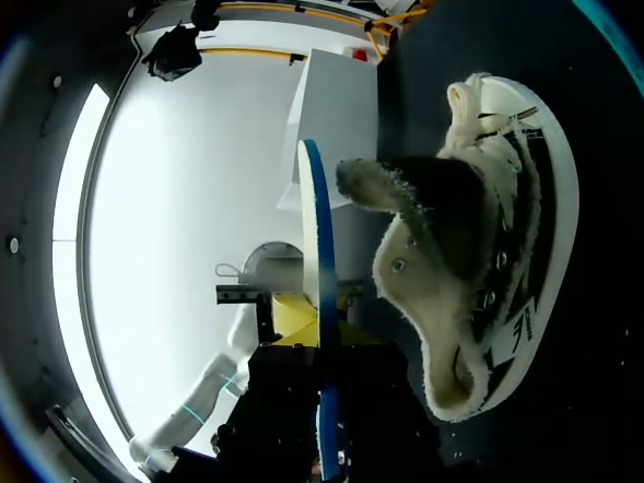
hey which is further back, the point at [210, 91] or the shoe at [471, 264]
point at [210, 91]
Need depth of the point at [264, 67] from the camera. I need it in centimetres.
142.1
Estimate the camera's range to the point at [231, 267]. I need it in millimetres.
1460
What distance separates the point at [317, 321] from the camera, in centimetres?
10.0
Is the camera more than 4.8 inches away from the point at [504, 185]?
No.
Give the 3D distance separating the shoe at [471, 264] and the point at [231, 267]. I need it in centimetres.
154.7
